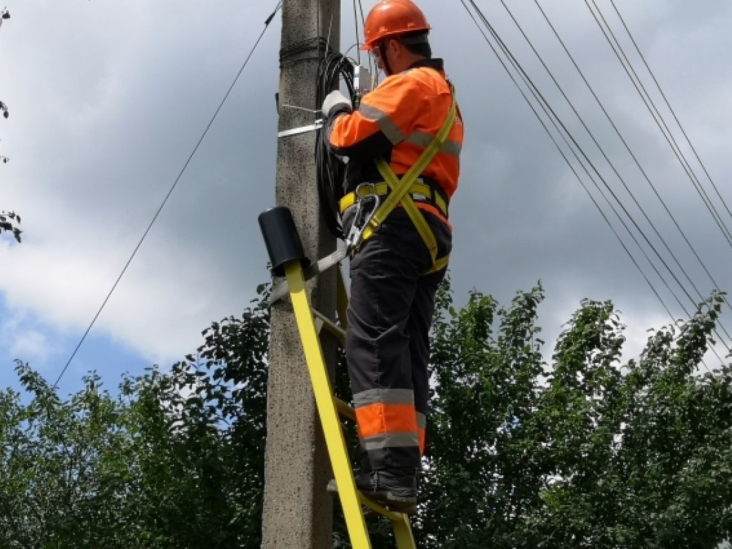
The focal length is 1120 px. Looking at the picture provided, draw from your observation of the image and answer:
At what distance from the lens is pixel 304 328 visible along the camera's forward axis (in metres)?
3.82

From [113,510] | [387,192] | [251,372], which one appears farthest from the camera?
[113,510]

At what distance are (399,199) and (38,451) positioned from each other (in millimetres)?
26656

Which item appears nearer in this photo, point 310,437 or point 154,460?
point 310,437

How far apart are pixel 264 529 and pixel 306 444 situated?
0.33 meters

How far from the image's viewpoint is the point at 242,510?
13.7 meters

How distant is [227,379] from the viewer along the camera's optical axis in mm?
14387

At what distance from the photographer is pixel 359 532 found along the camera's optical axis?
3.39 meters

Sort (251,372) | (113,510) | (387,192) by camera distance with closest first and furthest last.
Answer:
(387,192) → (251,372) → (113,510)

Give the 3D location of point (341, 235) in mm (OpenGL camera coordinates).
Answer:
(-91, 146, -4224)

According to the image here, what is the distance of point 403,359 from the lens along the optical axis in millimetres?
3714

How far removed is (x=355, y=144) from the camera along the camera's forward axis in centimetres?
381

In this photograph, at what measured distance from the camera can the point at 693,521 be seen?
16433mm

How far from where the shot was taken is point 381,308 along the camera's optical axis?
373 centimetres

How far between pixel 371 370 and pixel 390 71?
120cm

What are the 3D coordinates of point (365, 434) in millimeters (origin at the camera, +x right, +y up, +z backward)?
(-2, -519, -3615)

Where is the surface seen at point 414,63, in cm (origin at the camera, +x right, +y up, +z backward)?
(18, 78, -414)

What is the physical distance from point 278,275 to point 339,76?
35.7 inches

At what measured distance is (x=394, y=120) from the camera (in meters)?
3.79

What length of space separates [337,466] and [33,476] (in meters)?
26.0

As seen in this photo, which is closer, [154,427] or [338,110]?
[338,110]

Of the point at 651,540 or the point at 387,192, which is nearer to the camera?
the point at 387,192

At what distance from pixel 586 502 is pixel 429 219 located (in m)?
13.5
